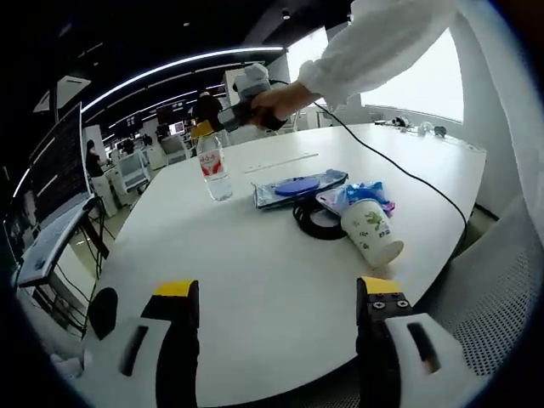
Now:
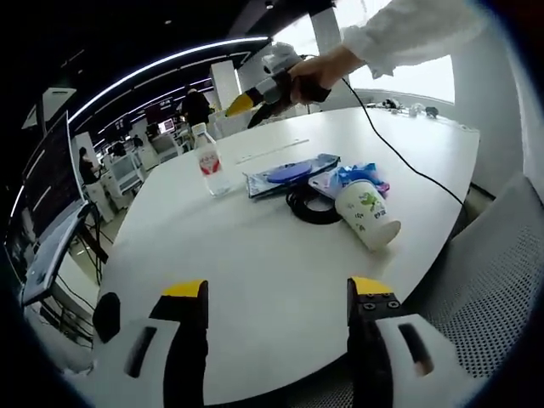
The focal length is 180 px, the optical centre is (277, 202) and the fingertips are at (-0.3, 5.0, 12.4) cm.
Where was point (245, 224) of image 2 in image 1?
[249, 233]
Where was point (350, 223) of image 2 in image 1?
[354, 240]
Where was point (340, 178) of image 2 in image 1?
[348, 196]
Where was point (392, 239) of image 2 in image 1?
[394, 258]
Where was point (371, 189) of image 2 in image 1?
[377, 208]
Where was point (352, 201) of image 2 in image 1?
[358, 219]
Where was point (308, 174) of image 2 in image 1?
[315, 189]
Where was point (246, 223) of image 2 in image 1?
[250, 231]
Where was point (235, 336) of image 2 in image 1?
[232, 341]
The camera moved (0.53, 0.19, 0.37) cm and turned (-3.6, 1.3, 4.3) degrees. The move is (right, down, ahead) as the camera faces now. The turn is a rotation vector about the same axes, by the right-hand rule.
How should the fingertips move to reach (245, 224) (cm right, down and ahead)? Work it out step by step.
Match in image 1: (249, 233)
Lens distortion: small
With the camera's turn undone = (249, 233) rotated by (3.6, -1.3, -4.3) degrees = (247, 224)
Disparity in x = 247 - 245 = 2 px, too small to triangulate
Depth ≈ 31.0 cm
Right of the camera ≈ -5.6 cm
Down from the camera ≈ 4.0 cm
Offset = (right, down, depth) - fingertips = (-5.6, 4.0, 31.0) - (-0.3, 5.0, 12.4) = (-5.3, -1.0, 18.6) cm
Would closing now pinch that exact spot? no
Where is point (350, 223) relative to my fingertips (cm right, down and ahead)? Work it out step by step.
Match in image 1: (354, 240)
Lens distortion: small
With the camera's turn undone = (354, 240) rotated by (3.6, -1.3, -4.3) degrees = (351, 222)
Disparity in x = 351 - 350 = 1 px, too small to triangulate
Depth ≈ 22.5 cm
Right of the camera ≈ 9.8 cm
Down from the camera ≈ 2.8 cm
Offset = (right, down, depth) - fingertips = (9.8, 2.8, 22.5) - (-0.3, 5.0, 12.4) = (10.1, -2.2, 10.1) cm
Would closing now pinch that exact spot? no
